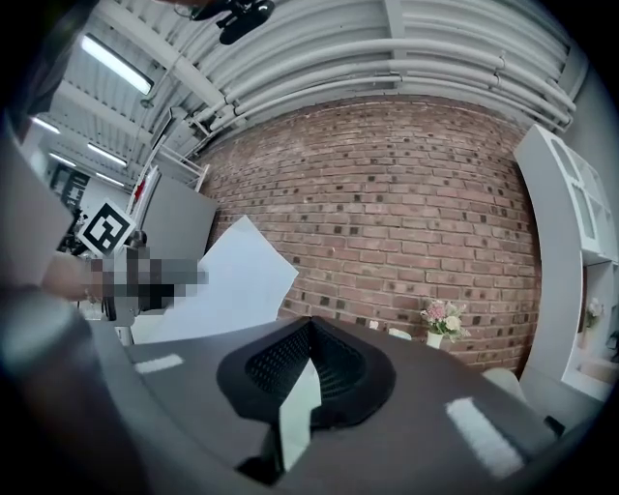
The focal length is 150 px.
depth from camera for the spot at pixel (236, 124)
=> Approx. 1.473m.
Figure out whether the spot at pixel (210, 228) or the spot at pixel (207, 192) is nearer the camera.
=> The spot at pixel (210, 228).
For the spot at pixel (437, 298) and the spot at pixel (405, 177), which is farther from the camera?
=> The spot at pixel (405, 177).
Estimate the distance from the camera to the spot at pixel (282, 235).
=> Approx. 0.812m.
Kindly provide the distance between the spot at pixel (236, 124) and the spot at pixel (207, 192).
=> Approx. 1.057m.
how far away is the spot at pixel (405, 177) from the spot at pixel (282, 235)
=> Approx. 0.716m.
